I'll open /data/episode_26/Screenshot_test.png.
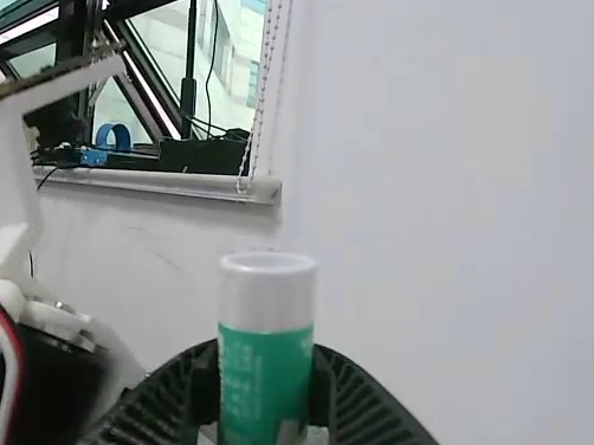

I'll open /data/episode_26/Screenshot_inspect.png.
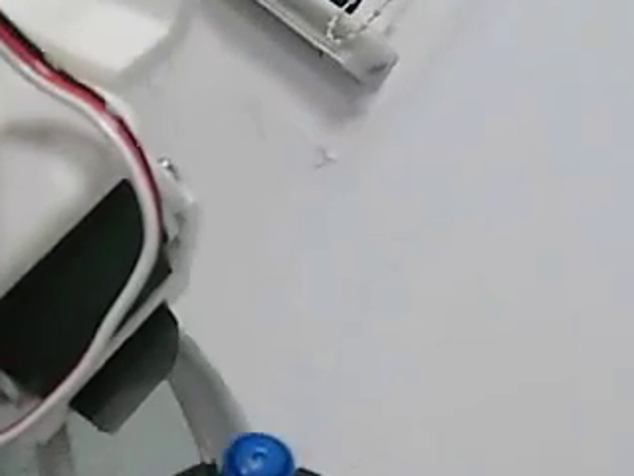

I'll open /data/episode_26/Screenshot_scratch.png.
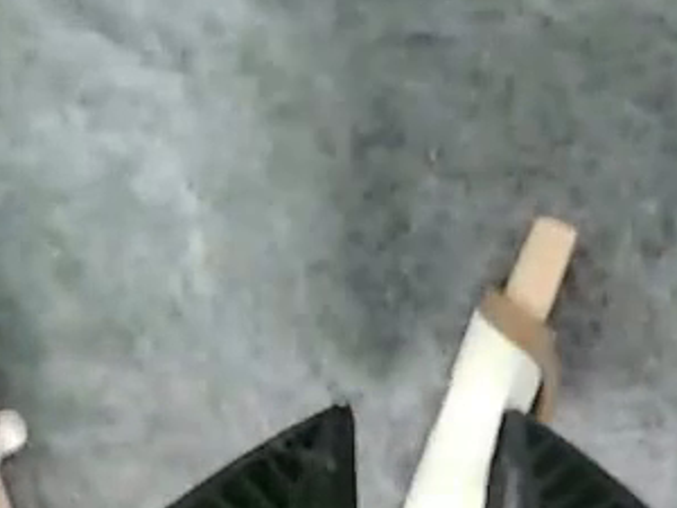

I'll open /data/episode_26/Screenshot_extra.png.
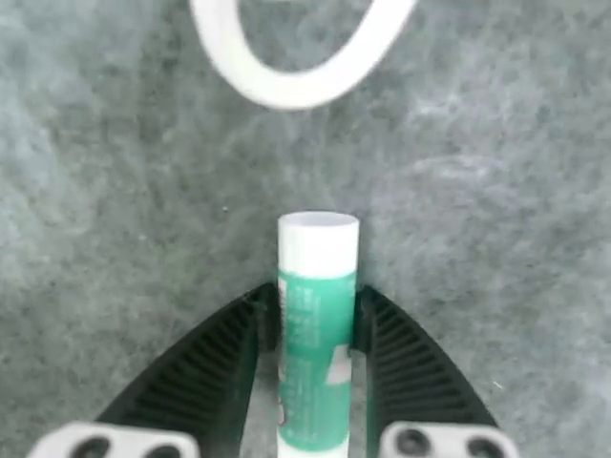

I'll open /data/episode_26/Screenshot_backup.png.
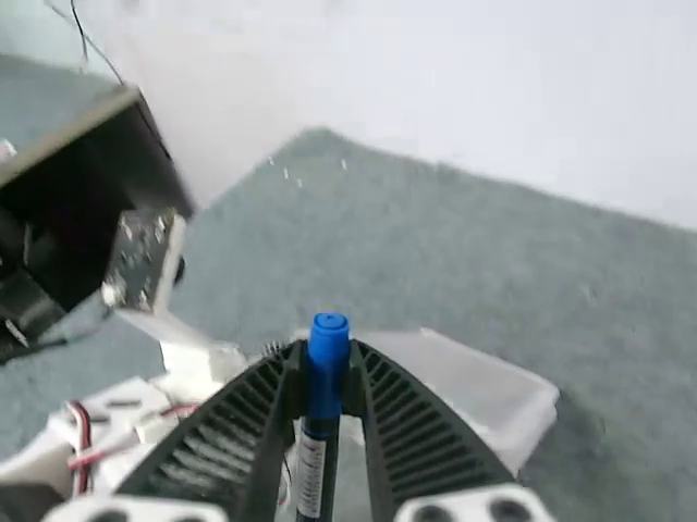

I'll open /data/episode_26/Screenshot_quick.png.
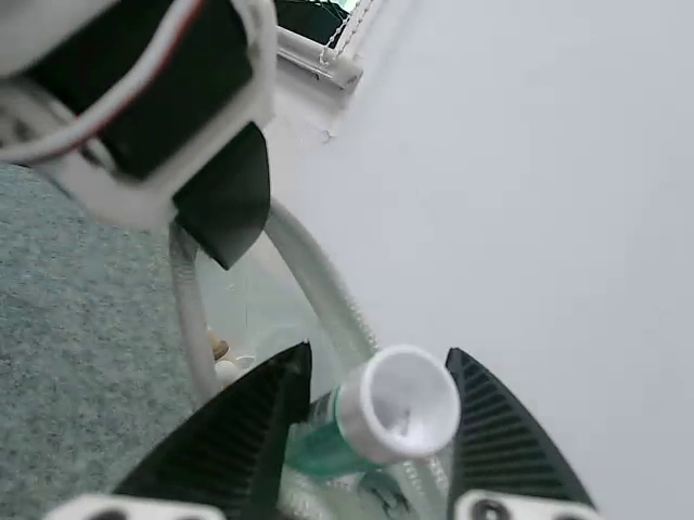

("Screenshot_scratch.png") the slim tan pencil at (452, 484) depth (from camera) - 131 millimeters
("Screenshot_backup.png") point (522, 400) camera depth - 422 millimeters
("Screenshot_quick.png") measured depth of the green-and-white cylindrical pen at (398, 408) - 105 millimeters
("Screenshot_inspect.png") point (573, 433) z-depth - 486 millimeters
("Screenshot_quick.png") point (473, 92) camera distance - 490 millimeters
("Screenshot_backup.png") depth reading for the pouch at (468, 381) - 445 millimeters
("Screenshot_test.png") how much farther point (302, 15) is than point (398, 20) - 103 millimeters
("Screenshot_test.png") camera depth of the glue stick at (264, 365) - 114 millimeters
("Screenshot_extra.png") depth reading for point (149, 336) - 122 millimeters
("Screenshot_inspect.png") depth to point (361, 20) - 667 millimeters
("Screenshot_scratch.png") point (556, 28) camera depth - 116 millimeters
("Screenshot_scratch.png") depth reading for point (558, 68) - 118 millimeters
